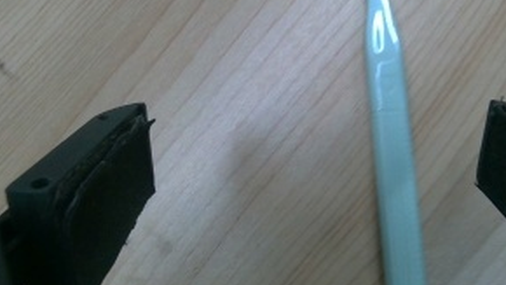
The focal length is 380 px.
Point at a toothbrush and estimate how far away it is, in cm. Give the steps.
Pixel: (389, 116)
Endpoints: (371, 99), (407, 96)
Apparent span = √((407 - 371)² + (99 - 96)²) = 36 px
Real span ≈ 1.3 cm
Distance from the camera = focal length × real span / apparent span = 380 × 1.3 / 36 = 13.7 cm
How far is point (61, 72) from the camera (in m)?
0.154
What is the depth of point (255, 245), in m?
0.135
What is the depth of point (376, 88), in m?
0.131
